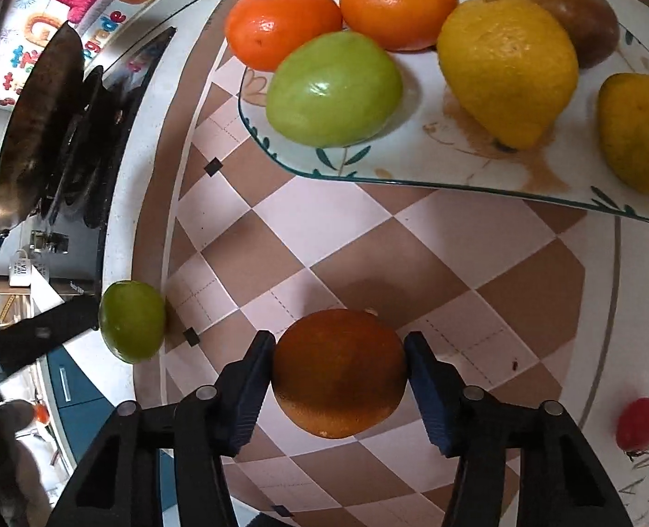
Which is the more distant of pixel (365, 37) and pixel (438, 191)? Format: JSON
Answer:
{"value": "pixel (438, 191)"}
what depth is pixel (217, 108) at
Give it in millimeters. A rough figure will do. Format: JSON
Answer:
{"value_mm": 188}
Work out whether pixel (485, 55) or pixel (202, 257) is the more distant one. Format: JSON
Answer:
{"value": "pixel (202, 257)"}
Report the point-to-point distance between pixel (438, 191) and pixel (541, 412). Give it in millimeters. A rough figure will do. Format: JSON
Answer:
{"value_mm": 105}
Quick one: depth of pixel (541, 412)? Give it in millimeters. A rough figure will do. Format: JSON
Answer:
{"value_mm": 57}
